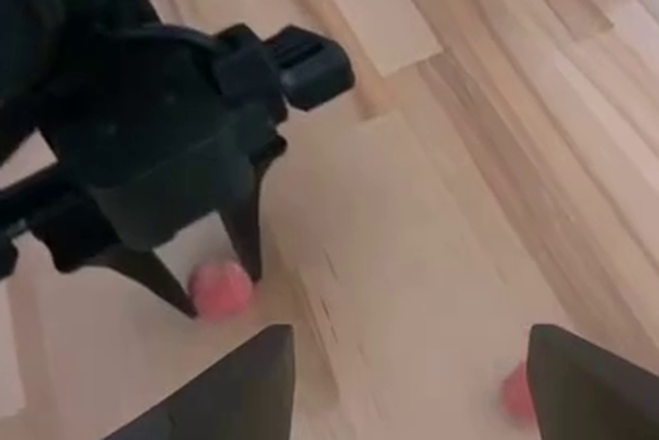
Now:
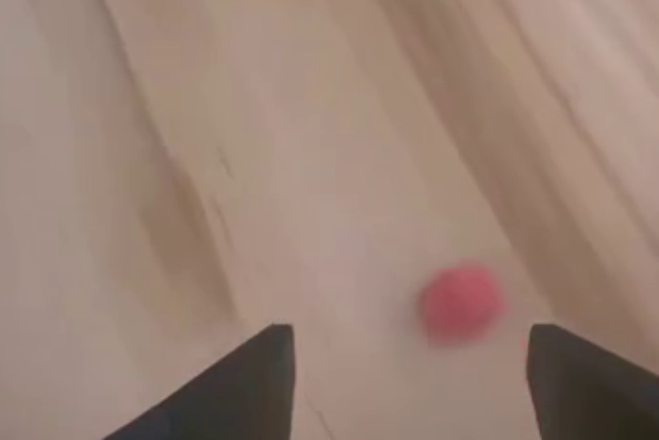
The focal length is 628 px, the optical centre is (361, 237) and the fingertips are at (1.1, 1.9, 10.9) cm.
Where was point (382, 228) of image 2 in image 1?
[467, 327]
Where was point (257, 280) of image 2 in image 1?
[361, 372]
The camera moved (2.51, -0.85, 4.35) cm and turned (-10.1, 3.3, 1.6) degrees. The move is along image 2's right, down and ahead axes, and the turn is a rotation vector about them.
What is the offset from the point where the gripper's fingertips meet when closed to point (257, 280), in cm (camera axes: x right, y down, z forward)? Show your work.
In image 1: (361, 372)
Lens distortion: small
With the camera's turn undone = (361, 372) rotated by (10.1, -3.3, -1.6) degrees = (327, 260)
Shift in x = 327 - 257 = 70 px
Pixels from centre = 327 - 361 = -34 px
Depth = (focal length * move right - pixels from centre * move ahead) / shift = (628 * 2.51 - (-34) * 4.35) / 70 = (1576.28 - (-147.9)) / 70 = 1724.18 / 70 = 24.6 cm
Right of the camera = (x - centre x) * depth / focal length = (257 - 361) * 24.6 / 628 = -4.1 cm
Down from the camera = (y - centre y) * depth / focal length = (280 - 237) * 24.6 / 628 = 1.7 cm
From the fingertips = (right, down, depth) - fingertips = (-4.1, 1.7, 24.6) - (1.1, 1.9, 10.9) = (-5.2, -0.2, 13.7) cm
Would closing now pinch that exact spot? no
